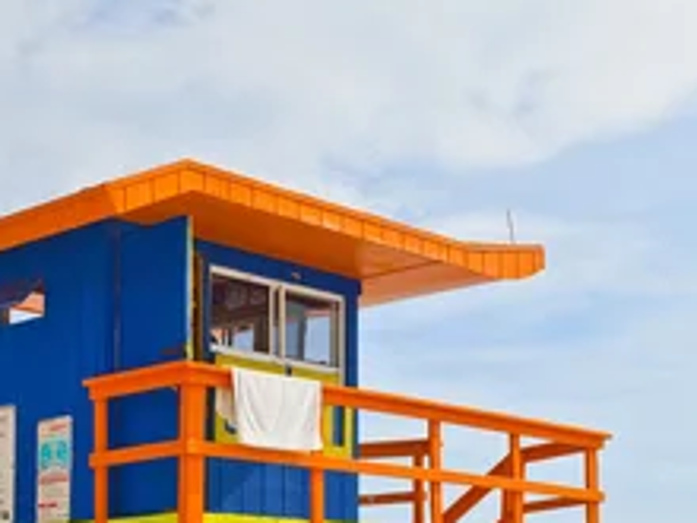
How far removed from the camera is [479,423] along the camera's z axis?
39.5 feet

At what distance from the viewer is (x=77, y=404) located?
11.6 meters

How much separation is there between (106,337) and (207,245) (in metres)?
0.97

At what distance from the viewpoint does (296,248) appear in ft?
40.2

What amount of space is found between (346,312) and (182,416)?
110 inches

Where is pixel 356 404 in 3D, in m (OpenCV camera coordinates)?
(0.06, 0.98, 11.19)

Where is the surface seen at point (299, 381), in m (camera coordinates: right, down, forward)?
(-0.32, 0.81, 10.89)

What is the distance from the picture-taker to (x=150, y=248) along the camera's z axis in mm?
11520

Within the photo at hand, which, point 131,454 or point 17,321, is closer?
point 131,454

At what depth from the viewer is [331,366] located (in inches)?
495

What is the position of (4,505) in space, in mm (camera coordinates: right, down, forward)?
(-2456, 1766, 11989)

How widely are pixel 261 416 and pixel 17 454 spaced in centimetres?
231

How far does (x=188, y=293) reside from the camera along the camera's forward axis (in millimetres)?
11208

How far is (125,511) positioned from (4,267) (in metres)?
2.42

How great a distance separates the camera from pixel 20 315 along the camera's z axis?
12617 millimetres

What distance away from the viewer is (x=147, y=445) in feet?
35.5

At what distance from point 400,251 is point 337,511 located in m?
1.99

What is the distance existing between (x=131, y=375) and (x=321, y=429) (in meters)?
1.39

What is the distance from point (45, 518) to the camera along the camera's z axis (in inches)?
456
